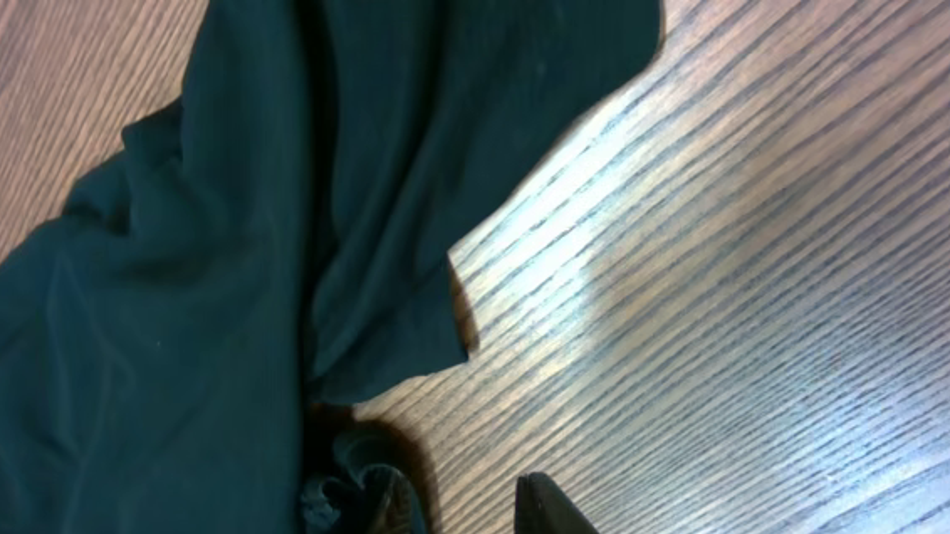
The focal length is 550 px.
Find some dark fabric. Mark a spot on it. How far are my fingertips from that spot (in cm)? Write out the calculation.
Where the fingertips would meet: pixel (458, 500), depth ≈ 9.5 cm
Dark fabric: pixel (224, 294), depth ≈ 23.0 cm
Ahead = object depth − fingertip depth = 23.0 − 9.5 = 13.5 cm
Right of the fingertips ≈ -10.0 cm
Down from the fingertips ≈ -3.7 cm
Distance = √(ahead² + right² + down²) = √(13.5² + (-10.0)² + (-3.7)²) = 17.2 cm
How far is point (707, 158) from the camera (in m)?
0.171
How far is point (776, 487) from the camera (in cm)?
19.0
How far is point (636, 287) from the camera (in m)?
0.188
